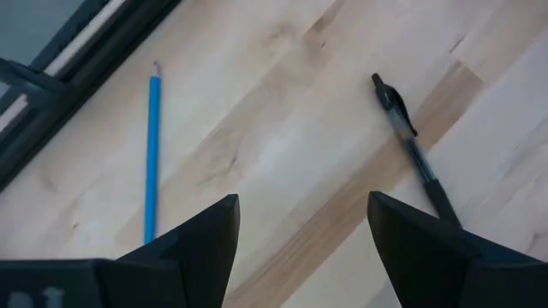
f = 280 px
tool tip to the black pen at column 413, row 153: 135mm
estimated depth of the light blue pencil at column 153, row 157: 217mm
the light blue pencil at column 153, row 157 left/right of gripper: left
